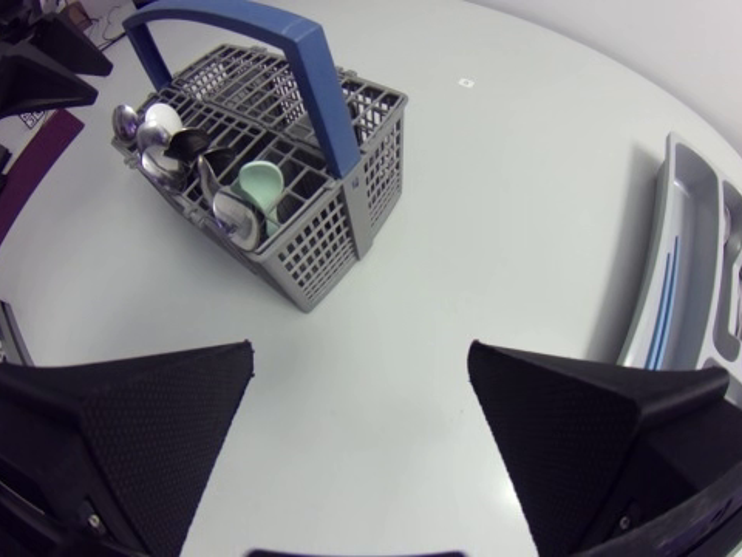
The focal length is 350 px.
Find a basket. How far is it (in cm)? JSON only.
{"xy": [235, 95], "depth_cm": 23.7}
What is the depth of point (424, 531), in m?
0.207
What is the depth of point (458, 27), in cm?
45.8
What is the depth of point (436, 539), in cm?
20.2
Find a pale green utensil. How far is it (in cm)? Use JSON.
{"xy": [260, 186], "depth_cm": 18.1}
